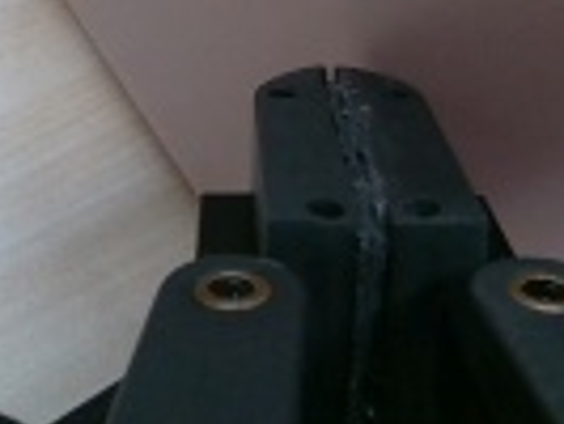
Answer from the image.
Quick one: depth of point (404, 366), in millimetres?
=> 85 millimetres
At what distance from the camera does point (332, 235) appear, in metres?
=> 0.082 metres
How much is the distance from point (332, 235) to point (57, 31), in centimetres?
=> 12.5 centimetres
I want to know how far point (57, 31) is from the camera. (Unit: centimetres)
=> 18.8 centimetres
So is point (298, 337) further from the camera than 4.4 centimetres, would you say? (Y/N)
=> Y
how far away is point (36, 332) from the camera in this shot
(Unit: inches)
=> 6.3 inches
